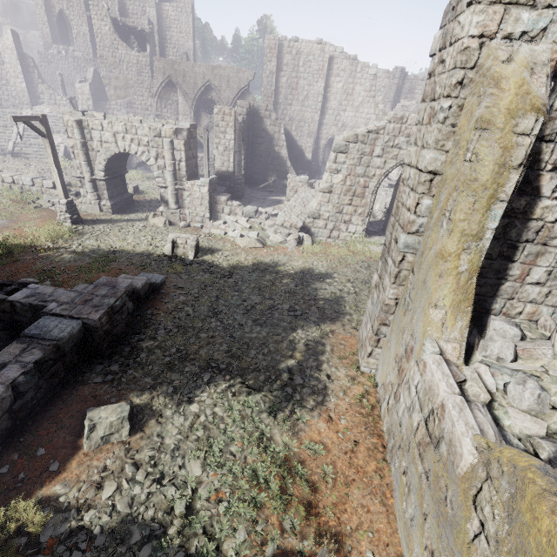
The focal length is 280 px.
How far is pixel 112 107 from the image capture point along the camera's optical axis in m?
29.4

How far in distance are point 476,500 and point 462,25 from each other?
6.02 meters

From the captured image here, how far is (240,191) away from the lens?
19.3m

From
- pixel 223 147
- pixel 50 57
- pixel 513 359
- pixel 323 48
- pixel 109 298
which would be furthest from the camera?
pixel 50 57

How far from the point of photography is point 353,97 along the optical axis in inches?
1121

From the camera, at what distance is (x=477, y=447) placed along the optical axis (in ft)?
9.20

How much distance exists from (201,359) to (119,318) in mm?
2332

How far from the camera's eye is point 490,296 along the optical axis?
5.86 metres

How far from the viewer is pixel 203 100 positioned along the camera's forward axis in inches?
1187

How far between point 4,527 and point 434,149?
8.44 meters

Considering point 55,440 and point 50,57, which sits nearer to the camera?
point 55,440

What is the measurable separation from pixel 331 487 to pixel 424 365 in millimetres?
2555

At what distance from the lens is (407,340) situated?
5.19 metres

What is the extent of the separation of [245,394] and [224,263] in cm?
664

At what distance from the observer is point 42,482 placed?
14.2 ft

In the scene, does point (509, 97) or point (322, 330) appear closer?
point (509, 97)

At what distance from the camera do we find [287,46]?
27.2 meters

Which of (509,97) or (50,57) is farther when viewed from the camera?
(50,57)

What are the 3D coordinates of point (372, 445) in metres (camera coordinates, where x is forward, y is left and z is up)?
(5.30, -1.78, -3.17)

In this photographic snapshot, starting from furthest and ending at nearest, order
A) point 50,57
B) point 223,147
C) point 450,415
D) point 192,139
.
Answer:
point 50,57, point 223,147, point 192,139, point 450,415

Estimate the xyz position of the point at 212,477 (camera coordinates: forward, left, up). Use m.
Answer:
(4.58, 1.08, -3.27)

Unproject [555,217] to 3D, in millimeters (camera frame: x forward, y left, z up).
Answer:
(4988, -4965, 1099)

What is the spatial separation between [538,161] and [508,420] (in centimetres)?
416
